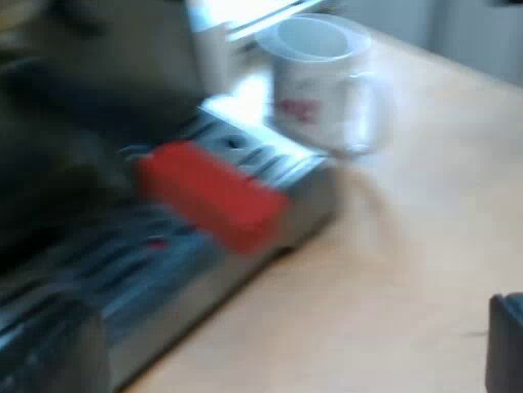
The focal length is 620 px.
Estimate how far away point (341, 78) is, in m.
0.498
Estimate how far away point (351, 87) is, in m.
0.514
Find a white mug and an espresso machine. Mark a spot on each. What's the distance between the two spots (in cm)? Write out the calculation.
White mug: at (302, 111), depth ~ 51.9 cm
Espresso machine: at (83, 268), depth ~ 35.4 cm
Difference across the image ~ 17.1 cm
Depth difference = 51.9 - 35.4 = 16.5 cm
Distance = sqrt(difference across the image**2 + depth difference**2) = sqrt(17.1**2 + 16.5**2) = 23.8 cm
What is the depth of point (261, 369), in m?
0.376
